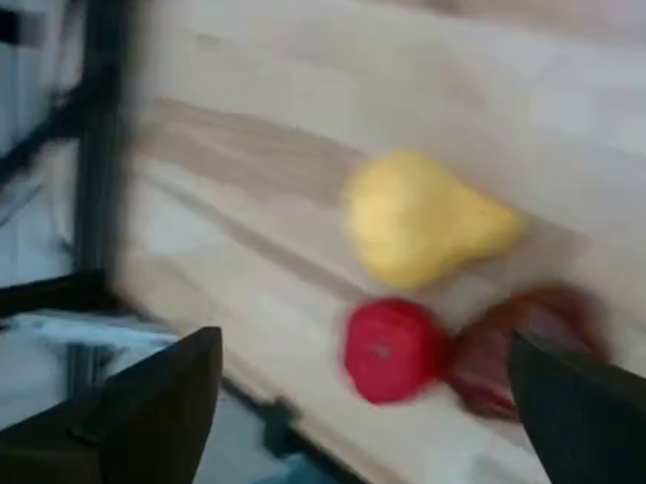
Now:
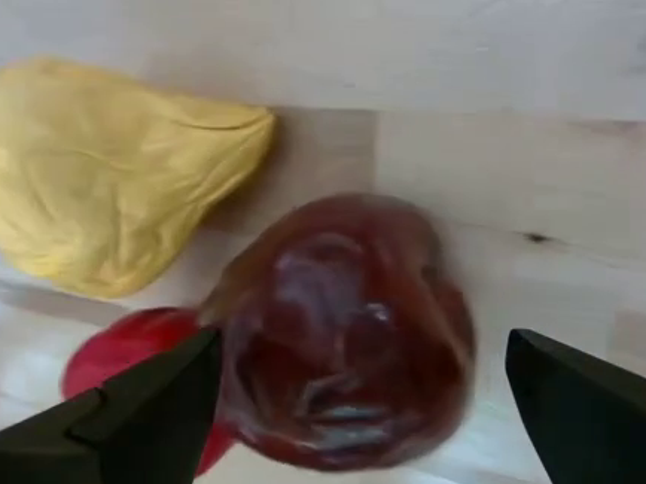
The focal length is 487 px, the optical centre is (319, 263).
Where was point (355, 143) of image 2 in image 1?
[566, 249]
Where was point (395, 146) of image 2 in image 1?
[590, 259]
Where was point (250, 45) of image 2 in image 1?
[523, 176]
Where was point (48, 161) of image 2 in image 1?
[419, 215]
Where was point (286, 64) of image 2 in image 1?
[541, 194]
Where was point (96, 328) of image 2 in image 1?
[330, 296]
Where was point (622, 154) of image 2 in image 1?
out of view
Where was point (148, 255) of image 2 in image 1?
[432, 272]
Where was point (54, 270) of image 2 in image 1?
[388, 266]
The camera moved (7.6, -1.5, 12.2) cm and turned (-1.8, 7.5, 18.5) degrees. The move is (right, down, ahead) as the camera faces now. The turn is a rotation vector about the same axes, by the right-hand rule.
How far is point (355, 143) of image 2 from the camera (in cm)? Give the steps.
Match in image 1: (566, 249)
Lens distortion: small
Without the rotation = (566, 249) rotated by (1.8, -7.5, -18.5) degrees = (474, 171)
Shift in x = 474 − 355 = 119 px
Pixels from centre = 474 − 319 = 155 px
Depth = (focal length × move right − pixels from centre × move ahead) ÷ shift = (487 × 7.6 − 155 × 12.2) ÷ 119 = (3701.2 − 1891) ÷ 119 = 1810.2 ÷ 119 = 15.2 cm
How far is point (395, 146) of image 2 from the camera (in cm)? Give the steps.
Match in image 1: (590, 259)
Lens distortion: small
Without the rotation = (590, 259) rotated by (1.8, -7.5, -18.5) degrees = (497, 173)
Shift in x = 497 − 395 = 102 px
Pixels from centre = 497 − 319 = 178 px
Depth = (focal length × move right − pixels from centre × move ahead) ÷ shift = (487 × 7.6 − 178 × 12.2) ÷ 102 = (3701.2 − 2171.6) ÷ 102 = 1529.6 ÷ 102 = 15.0 cm
